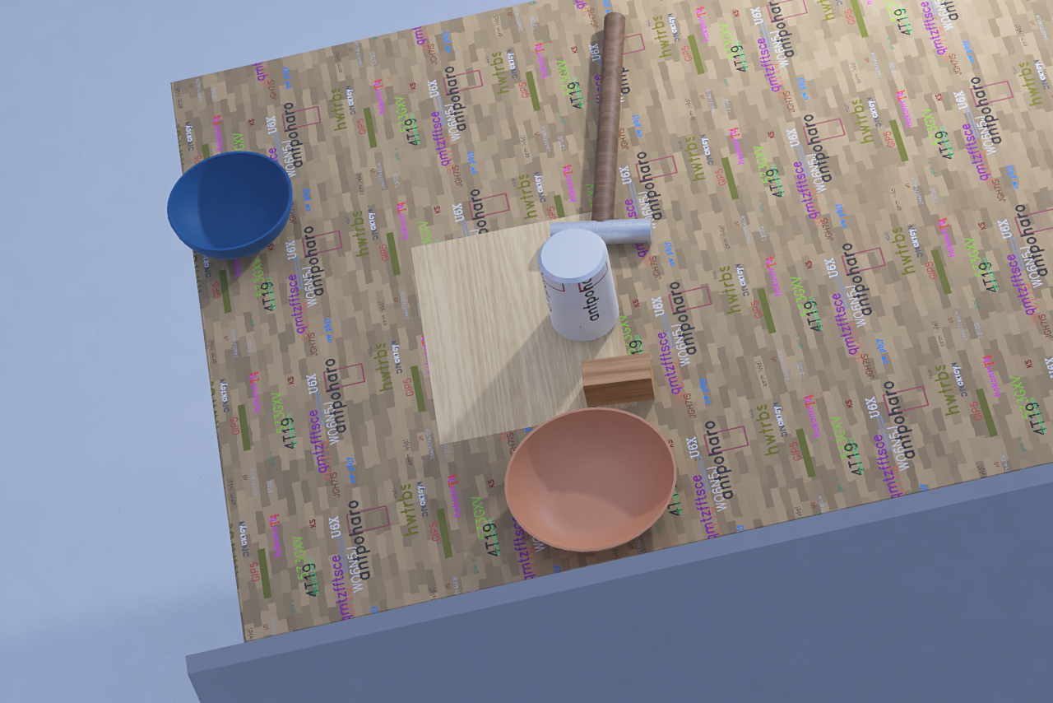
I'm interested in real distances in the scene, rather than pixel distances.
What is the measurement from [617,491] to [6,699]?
1.292 meters

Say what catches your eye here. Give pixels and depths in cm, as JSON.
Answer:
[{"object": "hammer", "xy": [609, 148], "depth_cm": 349.8}]

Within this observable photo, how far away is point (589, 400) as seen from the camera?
130.31 inches

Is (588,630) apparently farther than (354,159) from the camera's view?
No

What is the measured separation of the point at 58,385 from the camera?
14.839 ft

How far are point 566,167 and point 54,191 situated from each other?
144.1 centimetres

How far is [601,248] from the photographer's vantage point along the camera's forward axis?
330.4 centimetres

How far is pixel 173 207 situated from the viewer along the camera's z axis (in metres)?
3.513

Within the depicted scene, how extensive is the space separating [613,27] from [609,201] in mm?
255

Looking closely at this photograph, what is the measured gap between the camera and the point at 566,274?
10.793 feet

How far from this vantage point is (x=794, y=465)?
3.238 m

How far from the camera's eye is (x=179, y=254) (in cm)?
463.8

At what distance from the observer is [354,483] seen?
3305mm

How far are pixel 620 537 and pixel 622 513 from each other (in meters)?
0.038

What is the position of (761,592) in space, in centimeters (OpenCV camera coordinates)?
(21.6, 22.1, 288.2)

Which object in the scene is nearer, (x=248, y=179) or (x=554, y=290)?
(x=554, y=290)

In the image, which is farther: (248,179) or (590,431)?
(248,179)

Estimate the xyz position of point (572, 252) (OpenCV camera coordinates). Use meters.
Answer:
(0.049, -0.104, 3.306)
